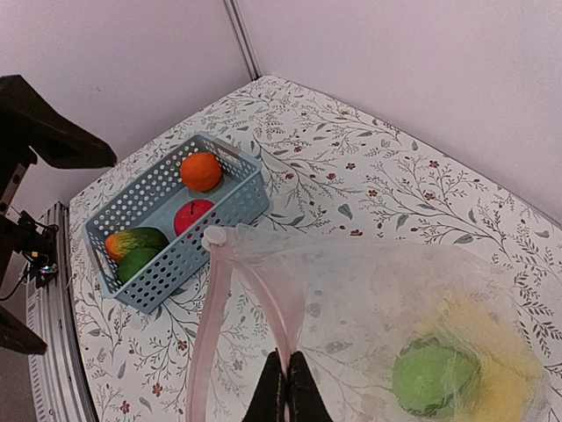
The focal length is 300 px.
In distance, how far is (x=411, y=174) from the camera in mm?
457

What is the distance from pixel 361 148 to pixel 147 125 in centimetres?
61.0

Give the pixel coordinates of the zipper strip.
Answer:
(204, 352)

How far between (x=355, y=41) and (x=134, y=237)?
1.737 ft

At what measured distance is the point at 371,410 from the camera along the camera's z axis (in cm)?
26.0

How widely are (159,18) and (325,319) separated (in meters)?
0.803

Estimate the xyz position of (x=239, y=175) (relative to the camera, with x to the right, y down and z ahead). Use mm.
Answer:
(-75, -58, 516)

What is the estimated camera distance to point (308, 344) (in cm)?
32.7

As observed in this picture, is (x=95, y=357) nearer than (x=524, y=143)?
No

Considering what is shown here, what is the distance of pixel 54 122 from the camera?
10.7 cm

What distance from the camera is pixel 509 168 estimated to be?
37.7cm

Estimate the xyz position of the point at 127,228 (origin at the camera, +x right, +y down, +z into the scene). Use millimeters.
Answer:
(-299, 37, 526)

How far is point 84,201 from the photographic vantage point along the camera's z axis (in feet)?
2.208

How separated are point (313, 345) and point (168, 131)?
691 mm

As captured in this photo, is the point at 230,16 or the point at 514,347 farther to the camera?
the point at 230,16

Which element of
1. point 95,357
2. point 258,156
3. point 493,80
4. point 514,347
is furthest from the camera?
point 258,156

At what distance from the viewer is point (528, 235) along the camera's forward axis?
0.327 meters

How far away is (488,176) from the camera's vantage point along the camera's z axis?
0.422 m
